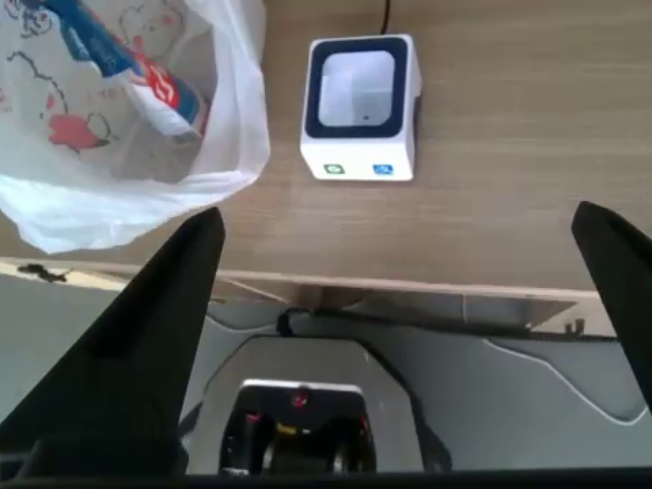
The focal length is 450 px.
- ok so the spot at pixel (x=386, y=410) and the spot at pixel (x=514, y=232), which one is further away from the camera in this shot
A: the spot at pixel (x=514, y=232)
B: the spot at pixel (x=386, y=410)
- B
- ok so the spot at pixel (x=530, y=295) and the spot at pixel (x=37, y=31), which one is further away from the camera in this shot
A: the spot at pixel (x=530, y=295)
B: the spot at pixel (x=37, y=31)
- B
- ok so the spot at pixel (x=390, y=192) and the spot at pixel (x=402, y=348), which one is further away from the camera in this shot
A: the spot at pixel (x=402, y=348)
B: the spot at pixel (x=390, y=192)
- A
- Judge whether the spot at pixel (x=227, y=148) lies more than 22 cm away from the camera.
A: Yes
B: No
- A
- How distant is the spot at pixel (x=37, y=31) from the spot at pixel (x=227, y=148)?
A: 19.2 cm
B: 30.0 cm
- A
